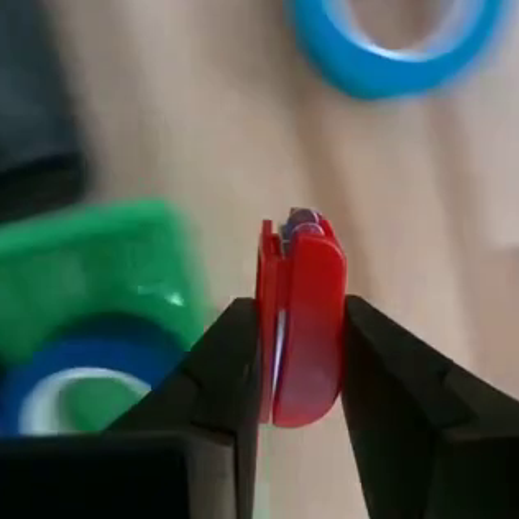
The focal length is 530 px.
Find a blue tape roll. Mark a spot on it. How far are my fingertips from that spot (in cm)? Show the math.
Where the fingertips would meet: pixel (302, 319), depth: about 10.9 cm
Blue tape roll: pixel (376, 73), depth: about 14.6 cm
Ahead = object depth - fingertip depth = 14.6 - 10.9 = 3.7 cm
Right of the fingertips: about 2.4 cm
Down from the fingertips: about -6.1 cm
Total distance = sqrt(ahead^2 + right^2 + down^2) = sqrt(3.7^2 + 2.4^2 + (-6.1)^2) = 7.5 cm
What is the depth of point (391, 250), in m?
0.179
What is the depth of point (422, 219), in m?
0.177
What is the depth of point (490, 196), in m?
0.176
